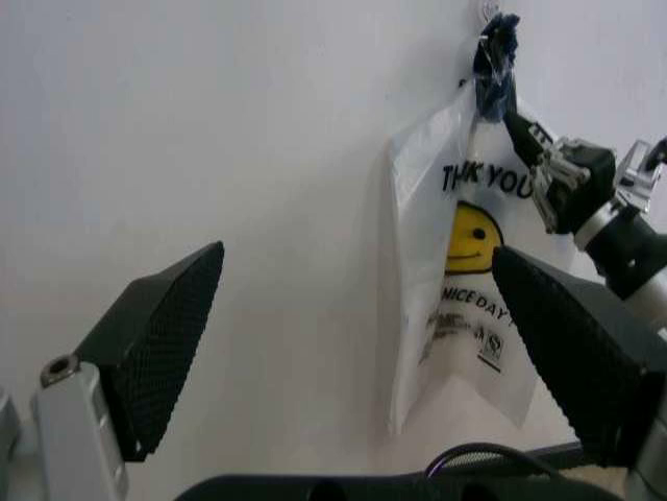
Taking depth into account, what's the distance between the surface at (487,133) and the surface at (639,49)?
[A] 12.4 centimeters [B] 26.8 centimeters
B
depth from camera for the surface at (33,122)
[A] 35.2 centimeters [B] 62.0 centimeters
A
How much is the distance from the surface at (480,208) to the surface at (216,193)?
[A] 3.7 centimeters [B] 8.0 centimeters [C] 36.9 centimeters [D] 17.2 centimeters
C
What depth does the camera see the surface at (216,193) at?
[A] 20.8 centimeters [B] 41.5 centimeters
B
